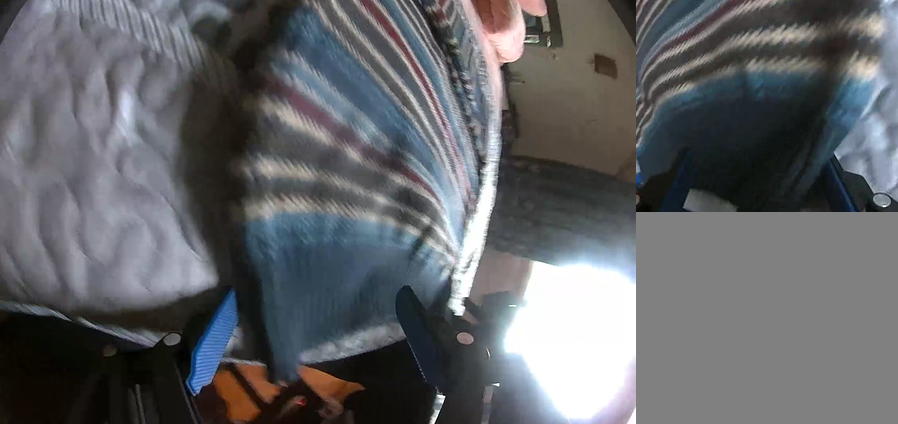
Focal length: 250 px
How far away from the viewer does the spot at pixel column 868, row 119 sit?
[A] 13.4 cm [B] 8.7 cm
A
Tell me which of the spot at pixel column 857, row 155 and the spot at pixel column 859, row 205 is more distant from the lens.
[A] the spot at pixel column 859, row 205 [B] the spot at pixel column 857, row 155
B
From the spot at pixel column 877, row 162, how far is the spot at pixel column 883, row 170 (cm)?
0.6 cm
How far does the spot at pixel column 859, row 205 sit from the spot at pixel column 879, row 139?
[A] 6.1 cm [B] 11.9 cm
A
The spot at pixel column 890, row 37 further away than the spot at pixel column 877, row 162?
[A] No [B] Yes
A
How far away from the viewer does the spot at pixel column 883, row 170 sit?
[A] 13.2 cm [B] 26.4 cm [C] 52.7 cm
A
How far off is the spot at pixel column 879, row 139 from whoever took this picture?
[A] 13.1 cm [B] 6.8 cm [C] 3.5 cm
A
